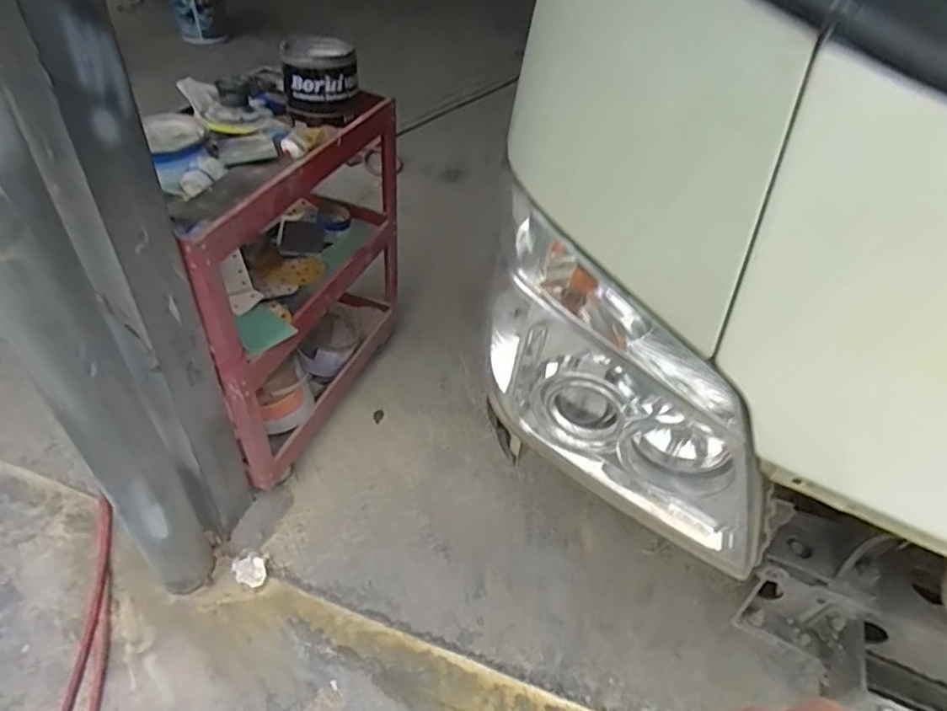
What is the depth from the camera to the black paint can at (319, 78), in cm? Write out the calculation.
Edge pixels: (319, 35), (319, 121)
Actual span across the line of sight ≈ 17.9 cm
Span in pixels = 121 - 35 = 86 px
Focal length ≈ 590 px
Distance from the camera = focal length * actual span / span in pixels = 590 * 17.9 / 86 = 122.8 cm
